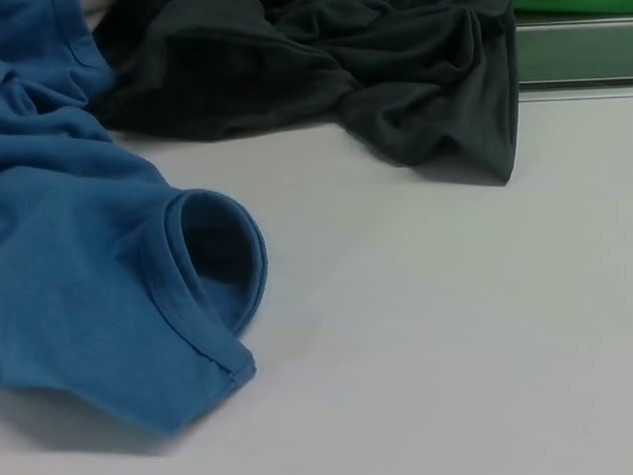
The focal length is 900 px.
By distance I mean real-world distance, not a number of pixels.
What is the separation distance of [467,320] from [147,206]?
0.142 m

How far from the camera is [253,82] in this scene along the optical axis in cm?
51.9

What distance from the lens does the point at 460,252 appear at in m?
0.415

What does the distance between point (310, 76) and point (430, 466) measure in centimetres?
27.6

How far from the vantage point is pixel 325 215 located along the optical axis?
449 millimetres

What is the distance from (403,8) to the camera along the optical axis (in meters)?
0.546

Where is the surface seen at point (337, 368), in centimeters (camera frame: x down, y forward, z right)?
(5.1, 35.7, 0.8)

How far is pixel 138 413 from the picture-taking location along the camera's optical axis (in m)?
0.325

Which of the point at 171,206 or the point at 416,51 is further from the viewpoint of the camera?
the point at 416,51

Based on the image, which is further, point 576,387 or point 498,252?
point 498,252

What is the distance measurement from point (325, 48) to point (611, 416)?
0.946 ft

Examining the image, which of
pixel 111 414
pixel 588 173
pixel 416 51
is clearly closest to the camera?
pixel 111 414

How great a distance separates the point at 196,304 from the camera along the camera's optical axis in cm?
36.3

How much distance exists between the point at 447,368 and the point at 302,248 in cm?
10.6

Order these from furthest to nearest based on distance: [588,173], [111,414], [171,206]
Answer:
[588,173] → [171,206] → [111,414]

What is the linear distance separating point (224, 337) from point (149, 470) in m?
0.057

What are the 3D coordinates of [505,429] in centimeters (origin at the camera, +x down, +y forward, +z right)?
(6.9, 32.2, 6.8)

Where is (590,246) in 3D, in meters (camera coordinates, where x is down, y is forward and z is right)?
(0.004, 0.412, 0.127)

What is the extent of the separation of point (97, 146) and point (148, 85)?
2.82 inches

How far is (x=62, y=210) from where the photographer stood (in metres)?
0.366

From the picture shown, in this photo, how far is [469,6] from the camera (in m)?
0.547

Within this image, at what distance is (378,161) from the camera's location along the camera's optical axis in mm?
492

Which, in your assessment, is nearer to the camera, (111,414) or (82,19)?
(111,414)
